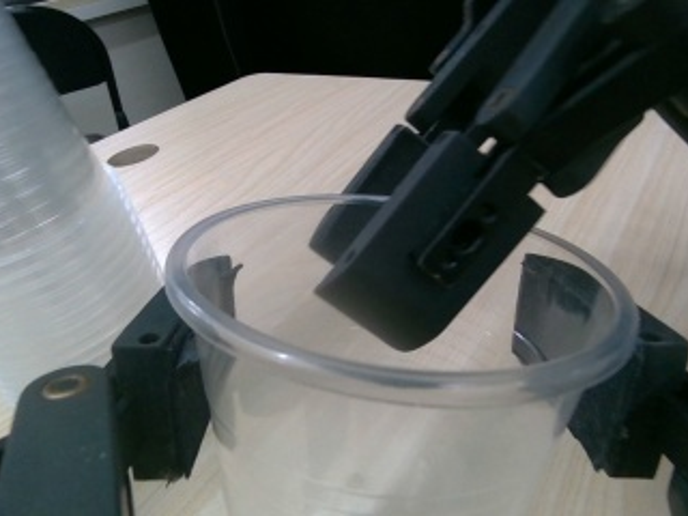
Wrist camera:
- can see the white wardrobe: False
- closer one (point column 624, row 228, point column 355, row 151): Point column 624, row 228
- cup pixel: column 392, row 428
